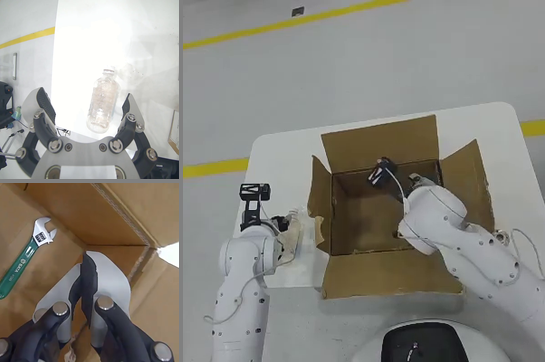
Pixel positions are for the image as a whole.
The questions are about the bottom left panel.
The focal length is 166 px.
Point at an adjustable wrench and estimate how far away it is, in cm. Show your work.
Position in the image: (24, 260)
Edges: (3, 298), (45, 228)
Span in pixels = √((45 - 3)² + (298 - 228)²) = 82 px
True span ≈ 13.4 cm
Distance from the camera = focal length · true span / span in pixels = 166 · 13.4 / 82 = 27.1 cm
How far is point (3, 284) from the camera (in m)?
0.264
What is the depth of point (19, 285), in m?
0.280
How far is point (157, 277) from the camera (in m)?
0.165
